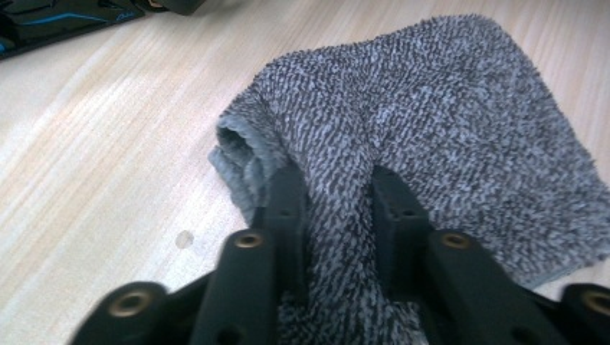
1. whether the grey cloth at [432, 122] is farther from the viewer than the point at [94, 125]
no
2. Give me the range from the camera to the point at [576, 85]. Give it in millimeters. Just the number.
143
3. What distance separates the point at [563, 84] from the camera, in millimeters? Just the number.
143
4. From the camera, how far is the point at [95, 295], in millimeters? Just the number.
103
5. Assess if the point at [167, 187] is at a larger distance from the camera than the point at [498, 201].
yes
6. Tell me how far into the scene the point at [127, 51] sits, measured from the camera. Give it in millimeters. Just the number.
137
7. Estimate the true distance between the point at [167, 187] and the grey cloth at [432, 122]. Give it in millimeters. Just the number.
96
